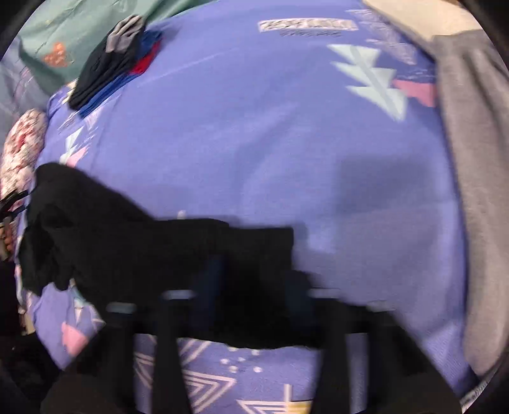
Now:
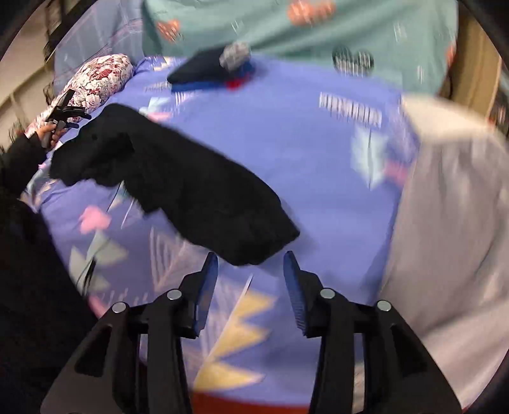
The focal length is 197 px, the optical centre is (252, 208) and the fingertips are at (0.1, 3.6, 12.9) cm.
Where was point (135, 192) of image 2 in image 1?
[87, 291]
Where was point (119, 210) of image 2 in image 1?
[84, 319]
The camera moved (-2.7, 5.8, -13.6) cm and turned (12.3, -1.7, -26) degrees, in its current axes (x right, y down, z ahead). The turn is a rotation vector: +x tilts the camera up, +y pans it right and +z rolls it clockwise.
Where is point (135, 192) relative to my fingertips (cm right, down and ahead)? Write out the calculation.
Same point in image 1: (87, 291)
Lens distortion: too large to triangulate
Depth ≈ 27.1 cm
Right of the camera ≈ -18.5 cm
Down from the camera ≈ -2.5 cm
From the fingertips = (right, down, depth) - fingertips = (-18.5, -2.5, 27.1) - (0.1, 3.6, 12.9) = (-18.6, -6.1, 14.2) cm
Between the fingers? no
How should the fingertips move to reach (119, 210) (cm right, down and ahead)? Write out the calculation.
Same point in image 1: (84, 319)
Lens distortion: too large to triangulate
Depth ≈ 25.4 cm
Right of the camera ≈ -20.7 cm
Down from the camera ≈ 0.3 cm
From the fingertips = (right, down, depth) - fingertips = (-20.7, 0.3, 25.4) - (0.1, 3.6, 12.9) = (-20.8, -3.3, 12.5) cm
Between the fingers? no
